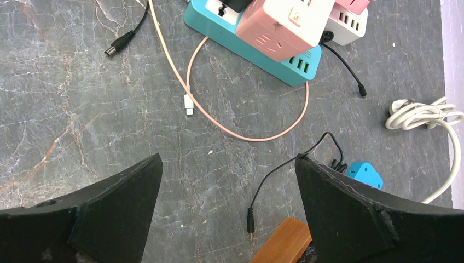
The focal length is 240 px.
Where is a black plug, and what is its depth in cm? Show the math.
Position in the image: (250, 219)
Endpoints: (250, 207), (250, 240)
Size in the image = 240 - 207 = 33 px
Real size ≈ 3.8 cm
Distance = focal length * real size / size in the image = 240 * 3.8 / 33 = 27.6 cm
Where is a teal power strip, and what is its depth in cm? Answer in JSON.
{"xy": [294, 70], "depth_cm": 26.4}
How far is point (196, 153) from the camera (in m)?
0.248
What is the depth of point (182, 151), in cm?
24.2
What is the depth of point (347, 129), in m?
0.339
